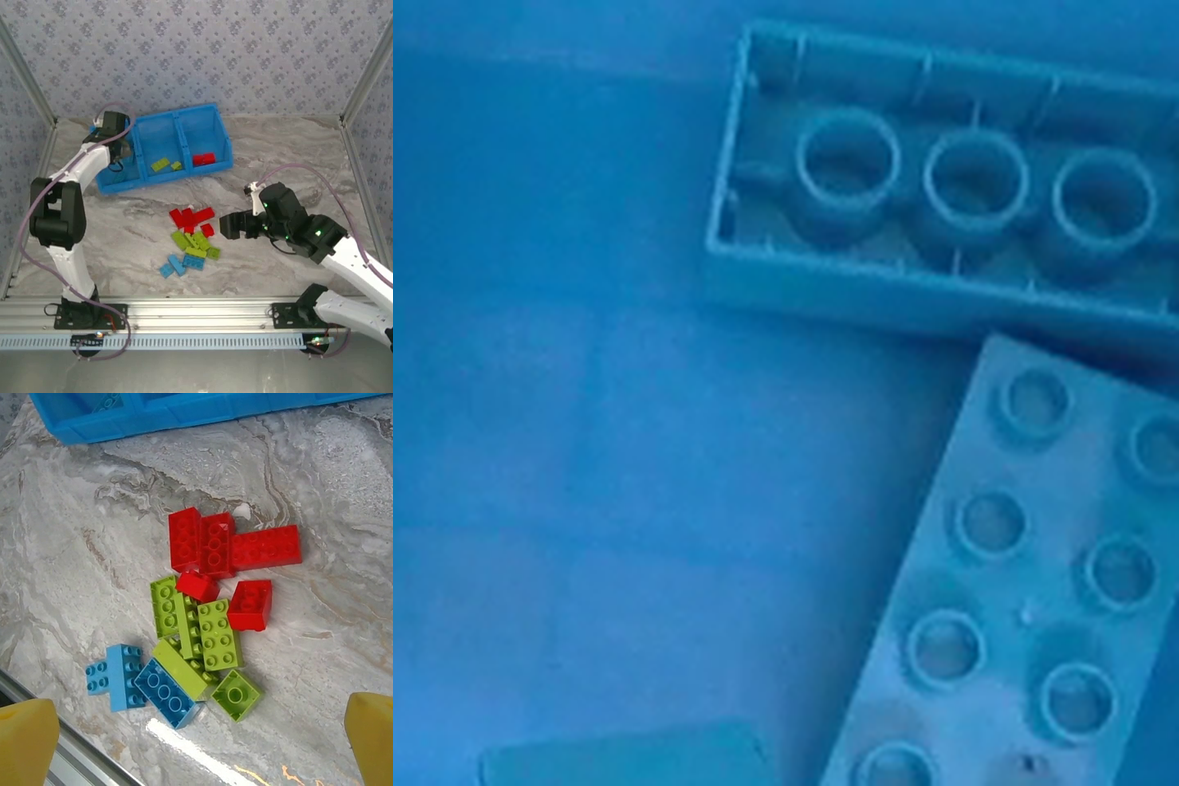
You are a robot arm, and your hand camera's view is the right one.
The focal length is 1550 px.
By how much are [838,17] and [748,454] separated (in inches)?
2.25

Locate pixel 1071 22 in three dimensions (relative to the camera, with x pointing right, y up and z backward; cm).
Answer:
(3.4, 4.4, -19.0)

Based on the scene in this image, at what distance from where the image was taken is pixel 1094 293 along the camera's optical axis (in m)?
0.198

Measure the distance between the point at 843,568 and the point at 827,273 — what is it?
0.130ft

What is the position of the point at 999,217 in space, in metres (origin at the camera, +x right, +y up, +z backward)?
(0.026, 0.021, -0.192)

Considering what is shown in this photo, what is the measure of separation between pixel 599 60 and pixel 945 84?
4.9cm

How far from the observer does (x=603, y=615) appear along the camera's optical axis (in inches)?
7.85

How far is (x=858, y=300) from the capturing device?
0.199 m

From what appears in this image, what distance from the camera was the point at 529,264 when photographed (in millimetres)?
211

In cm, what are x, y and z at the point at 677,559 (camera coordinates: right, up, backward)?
(-1.4, -2.2, -20.2)

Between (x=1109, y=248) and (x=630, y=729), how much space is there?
0.277 feet

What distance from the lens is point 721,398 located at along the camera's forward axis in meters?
0.208

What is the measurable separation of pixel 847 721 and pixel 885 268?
5.4cm

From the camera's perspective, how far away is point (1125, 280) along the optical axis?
0.198 m

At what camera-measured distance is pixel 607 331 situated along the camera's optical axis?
209 millimetres

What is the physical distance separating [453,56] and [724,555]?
80 millimetres

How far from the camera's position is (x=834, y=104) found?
202 millimetres

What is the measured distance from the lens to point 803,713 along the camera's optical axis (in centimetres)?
19.8
